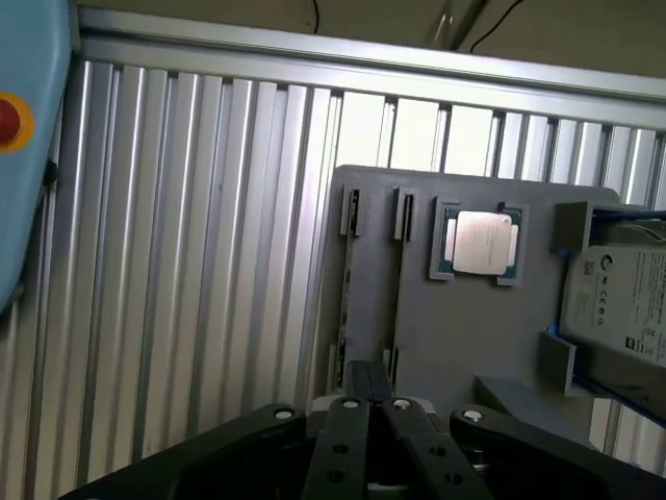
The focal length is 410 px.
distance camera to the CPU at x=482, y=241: 0.28 m.
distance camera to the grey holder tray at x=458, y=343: 0.30 m.
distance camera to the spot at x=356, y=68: 0.30 m.
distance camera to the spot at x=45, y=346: 0.31 m.
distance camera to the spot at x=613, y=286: 0.24 m.
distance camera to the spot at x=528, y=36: 1.10 m.
